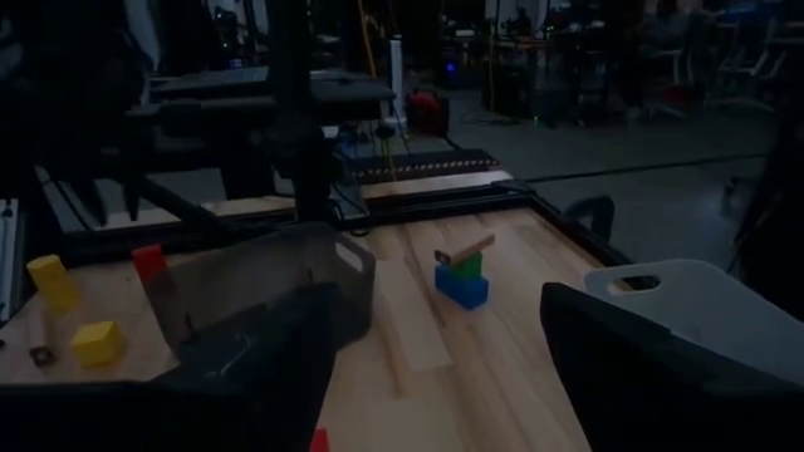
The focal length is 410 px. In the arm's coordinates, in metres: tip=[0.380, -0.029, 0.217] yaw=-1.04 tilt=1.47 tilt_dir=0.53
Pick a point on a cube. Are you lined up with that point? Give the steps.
Cube: at (98, 340)
Going straight down, the gripper lands: below the picture
Error right in the picture ≈ -0.315 m
Error up in the picture ≈ 0.210 m
Picture right, in the arm's axes = (cos(yaw), sin(yaw)) = (cos(-1.04), sin(-1.04)) = (0.506, -0.862)
Picture up, in the arm's axes = (-sin(yaw), cos(yaw)) = (0.862, 0.506)
Move = error right × picture right + error up × picture up = -0.315 × (0.506, -0.862) + 0.210 × (0.862, 0.506) = (0.022, 0.378) m
Target = tip + move = (0.380, -0.029) + (0.022, 0.378) = (0.402, 0.349) m
Length of the move = √(0.022² + 0.378²) = 0.379 m
Lined up (within 0.02 m)? 0.379 ≥ 0.02, so no
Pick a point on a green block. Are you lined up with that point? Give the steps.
Green block: at (467, 270)
Going straight down, the gripper lands: below the picture
Error right in the picture ≈ 0.053 m
Error up in the picture ≈ 0.297 m
Picture right, in the arm's axes = (cos(yaw), sin(yaw)) = (cos(-1.04), sin(-1.04)) = (0.506, -0.862)
Picture up, in the arm's axes = (-sin(yaw), cos(yaw)) = (0.862, 0.506)
Move = error right × picture right + error up × picture up = 0.053 × (0.506, -0.862) + 0.297 × (0.862, 0.506) = (0.283, 0.105) m
Target = tip + move = (0.380, -0.029) + (0.283, 0.105) = (0.663, 0.076) m
Length of the move = √(0.283² + 0.105²) = 0.302 m
Lined up (within 0.02 m)? 0.302 ≥ 0.02, so no
